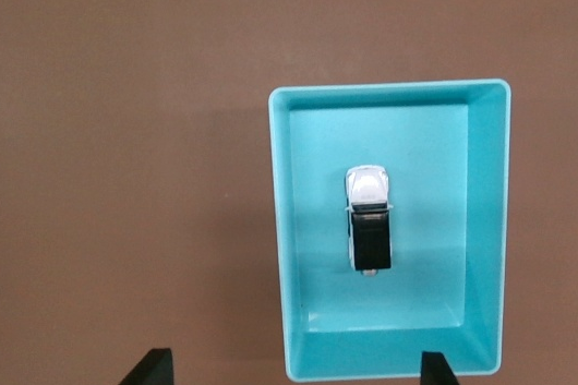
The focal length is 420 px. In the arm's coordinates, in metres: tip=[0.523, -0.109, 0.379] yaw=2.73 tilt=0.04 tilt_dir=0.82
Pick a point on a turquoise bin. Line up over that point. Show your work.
Turquoise bin: at (438, 135)
Where the gripper would land: (320, 211)
Gap right in the picture ~ 0.147 m
Gap up in the picture ~ 0.093 m
Picture right, in the arm's axes = (cos(yaw), sin(yaw)) = (cos(2.73), sin(2.73)) = (-0.916, 0.400)
Picture up, in the arm's axes = (-sin(yaw), cos(yaw)) = (-0.400, -0.916)
Move = gap right * picture right + gap up * picture up = 0.147 * (-0.916, 0.400) + 0.093 * (-0.400, -0.916) = (-0.172, -0.026) m
New position = tip + move = (0.523, -0.109) + (-0.172, -0.026) = (0.351, -0.135) m
Length of the move = sqrt((-0.172)**2 + (-0.026)**2) = 0.174 m
Already lined up (within 0.02 m)? 0.174 >= 0.02, so no
